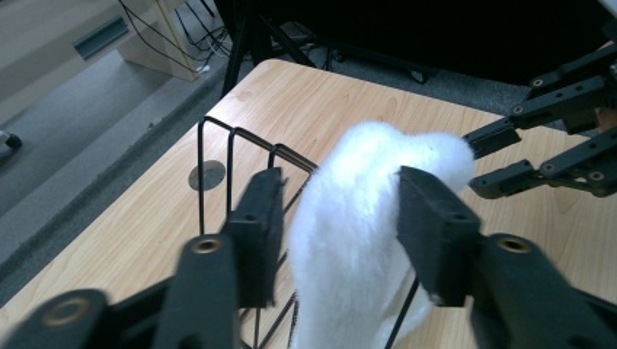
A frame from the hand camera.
Along the camera's viewing axis, the spot at pixel [491, 178] is 20.7 centimetres out.
The vector from the spot at pixel [606, 186] to the spot at pixel [479, 275] has a length of 16.2 centimetres.
The distance between the camera and the spot at pixel [526, 140] comes out to 37.6 centimetres.
The spot at pixel [479, 275] appears at a camera distance of 6.8 centimetres.
A straight line from the spot at pixel [526, 140] to the spot at pixel [518, 159] would be 3.3 centimetres long.
